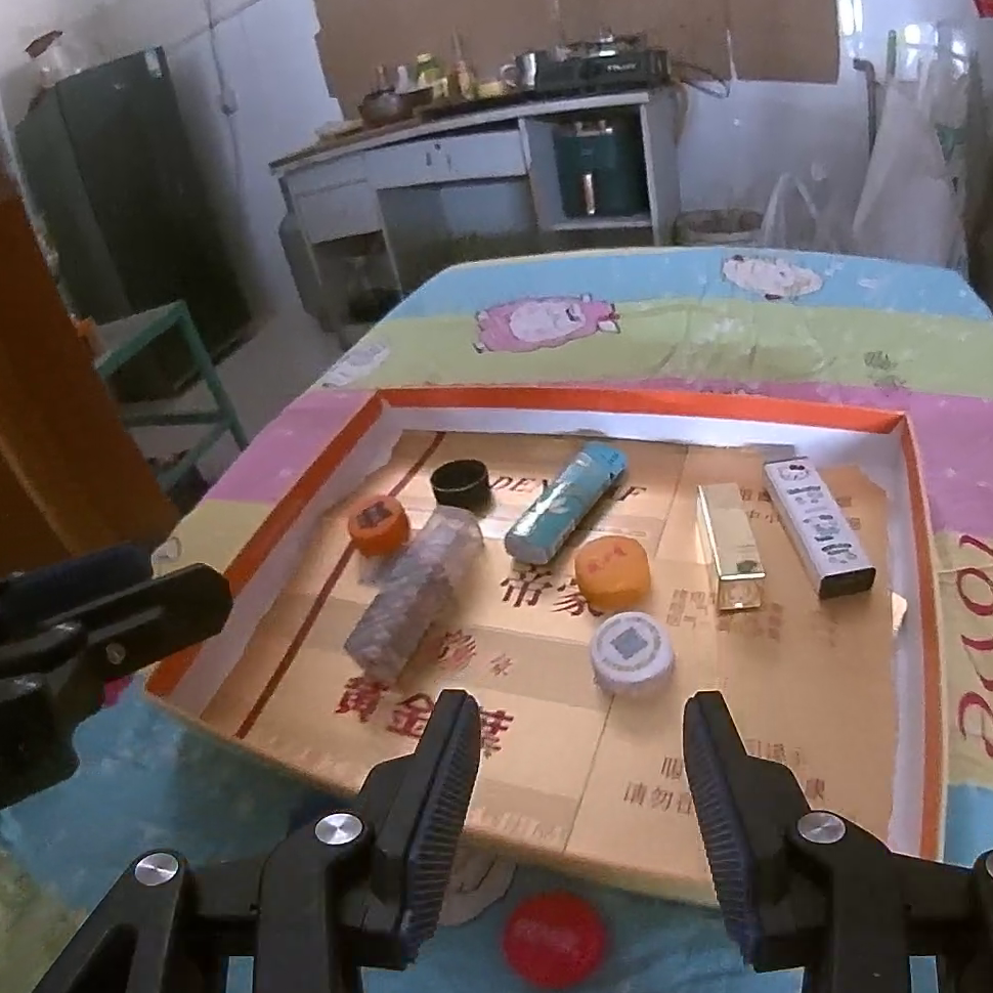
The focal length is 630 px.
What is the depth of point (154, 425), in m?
1.744
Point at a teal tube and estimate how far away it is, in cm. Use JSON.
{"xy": [565, 504], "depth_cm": 28.4}
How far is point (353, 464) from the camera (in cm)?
34.3
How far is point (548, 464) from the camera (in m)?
0.331
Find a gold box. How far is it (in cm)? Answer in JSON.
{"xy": [729, 548], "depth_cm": 24.3}
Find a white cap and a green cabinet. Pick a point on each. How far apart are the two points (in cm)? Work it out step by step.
White cap: at (632, 652), depth ≈ 22.1 cm
Green cabinet: at (128, 191), depth ≈ 169.6 cm
Difference in the image plane ≈ 229.4 cm
Depth difference = 169.6 − 22.1 = 147.5 cm
Straight-line distance = √(difference in the image plane² + depth difference²) = √(229.4² + 147.5²) = 272.7 cm
